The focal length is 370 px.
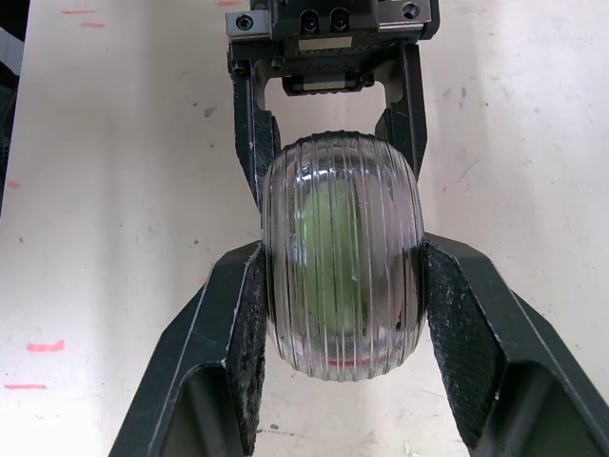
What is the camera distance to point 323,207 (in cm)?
8.9

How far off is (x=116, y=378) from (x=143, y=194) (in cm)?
9.7

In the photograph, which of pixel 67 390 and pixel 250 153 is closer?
pixel 250 153

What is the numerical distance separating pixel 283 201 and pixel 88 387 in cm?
16.5

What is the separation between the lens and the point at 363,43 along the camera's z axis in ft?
0.425

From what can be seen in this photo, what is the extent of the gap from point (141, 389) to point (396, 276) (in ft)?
0.186

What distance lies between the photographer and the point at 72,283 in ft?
0.650

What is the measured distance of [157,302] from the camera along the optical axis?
0.194 meters

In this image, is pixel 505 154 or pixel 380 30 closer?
pixel 380 30

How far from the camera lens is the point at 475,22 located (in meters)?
0.218

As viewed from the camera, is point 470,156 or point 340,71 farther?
point 470,156

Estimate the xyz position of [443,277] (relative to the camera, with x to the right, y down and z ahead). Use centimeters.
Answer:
(3.0, 1.1, 8.2)

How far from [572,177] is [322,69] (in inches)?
5.93

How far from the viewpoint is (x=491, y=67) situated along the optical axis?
21.2cm

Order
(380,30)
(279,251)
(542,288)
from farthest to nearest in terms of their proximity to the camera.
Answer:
(542,288) > (380,30) > (279,251)

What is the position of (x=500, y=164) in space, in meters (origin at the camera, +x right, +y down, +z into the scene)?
(0.106, -0.035, 0.201)

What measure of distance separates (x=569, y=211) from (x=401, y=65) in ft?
0.434

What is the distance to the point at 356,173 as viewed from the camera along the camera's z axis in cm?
9.3

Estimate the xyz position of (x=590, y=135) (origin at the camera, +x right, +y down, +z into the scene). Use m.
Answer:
(0.157, -0.051, 0.203)

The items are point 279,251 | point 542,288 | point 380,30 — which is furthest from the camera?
point 542,288

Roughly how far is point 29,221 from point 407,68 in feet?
0.696

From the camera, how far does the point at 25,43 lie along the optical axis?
0.232 m

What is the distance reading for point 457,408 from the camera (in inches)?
3.05
